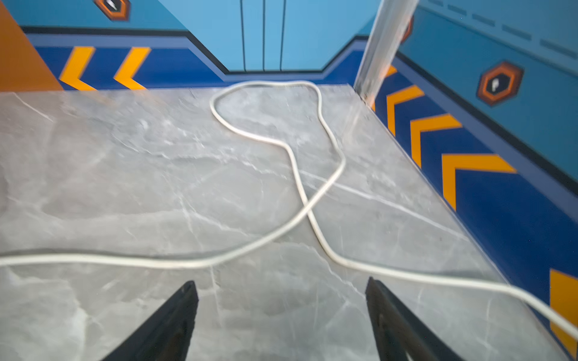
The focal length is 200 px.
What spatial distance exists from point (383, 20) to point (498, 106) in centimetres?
24.2

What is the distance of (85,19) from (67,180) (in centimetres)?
24.1

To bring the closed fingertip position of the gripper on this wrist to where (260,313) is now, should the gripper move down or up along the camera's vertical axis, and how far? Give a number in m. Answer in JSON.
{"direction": "down", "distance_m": 0.057}

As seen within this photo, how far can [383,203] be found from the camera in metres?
0.25

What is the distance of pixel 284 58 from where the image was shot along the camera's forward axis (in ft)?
1.33

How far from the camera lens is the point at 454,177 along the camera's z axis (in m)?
0.30

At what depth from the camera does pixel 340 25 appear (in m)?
0.39

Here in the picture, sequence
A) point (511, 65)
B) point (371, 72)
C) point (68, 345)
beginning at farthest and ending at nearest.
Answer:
point (371, 72)
point (511, 65)
point (68, 345)

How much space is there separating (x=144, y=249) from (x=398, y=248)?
0.841 feet

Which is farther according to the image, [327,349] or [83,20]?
[83,20]

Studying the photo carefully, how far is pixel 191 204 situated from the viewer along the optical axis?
227 mm

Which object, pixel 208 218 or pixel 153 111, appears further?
pixel 153 111

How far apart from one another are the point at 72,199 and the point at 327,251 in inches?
10.88

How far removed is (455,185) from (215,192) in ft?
1.13

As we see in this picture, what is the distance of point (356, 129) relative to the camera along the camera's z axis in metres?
0.34

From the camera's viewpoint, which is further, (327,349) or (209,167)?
(209,167)

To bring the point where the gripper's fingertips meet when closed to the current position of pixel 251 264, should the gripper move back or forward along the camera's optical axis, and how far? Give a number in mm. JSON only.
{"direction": "forward", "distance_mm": 98}

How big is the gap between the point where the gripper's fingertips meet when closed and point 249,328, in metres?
0.10

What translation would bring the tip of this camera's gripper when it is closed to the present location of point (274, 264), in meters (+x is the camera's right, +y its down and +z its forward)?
(-0.009, 0.028, 0.100)

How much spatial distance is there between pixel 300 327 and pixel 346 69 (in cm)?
45.5

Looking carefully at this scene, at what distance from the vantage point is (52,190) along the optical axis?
22.2 centimetres

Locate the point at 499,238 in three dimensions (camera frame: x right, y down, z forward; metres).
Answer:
(0.272, 0.072, 0.254)

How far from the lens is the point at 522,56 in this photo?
0.735 ft

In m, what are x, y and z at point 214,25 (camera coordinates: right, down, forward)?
(-0.116, -0.239, 0.344)

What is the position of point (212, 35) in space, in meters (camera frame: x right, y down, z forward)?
(-0.123, -0.229, 0.353)

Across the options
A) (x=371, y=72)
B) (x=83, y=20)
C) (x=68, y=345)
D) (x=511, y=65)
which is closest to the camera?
(x=68, y=345)

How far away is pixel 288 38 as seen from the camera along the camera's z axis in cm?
38.2
